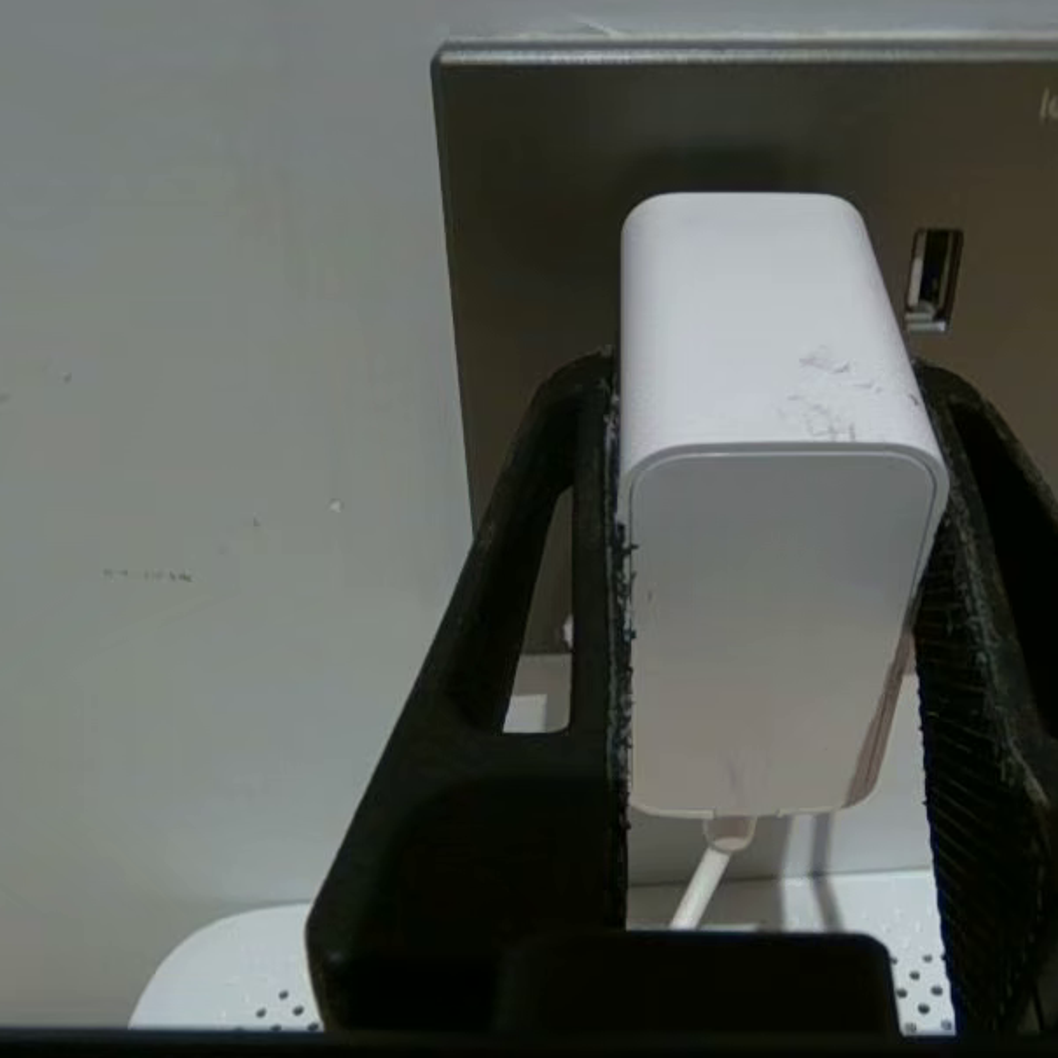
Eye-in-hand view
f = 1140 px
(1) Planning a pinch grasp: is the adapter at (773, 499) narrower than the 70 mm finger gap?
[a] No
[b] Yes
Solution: b
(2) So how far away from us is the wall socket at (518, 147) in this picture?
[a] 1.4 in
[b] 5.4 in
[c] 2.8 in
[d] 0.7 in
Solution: b
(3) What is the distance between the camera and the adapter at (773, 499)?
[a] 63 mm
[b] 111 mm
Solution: b
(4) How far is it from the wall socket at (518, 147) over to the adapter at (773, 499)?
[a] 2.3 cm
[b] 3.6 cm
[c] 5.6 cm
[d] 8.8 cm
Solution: c
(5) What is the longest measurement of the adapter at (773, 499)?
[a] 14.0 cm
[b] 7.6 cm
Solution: b
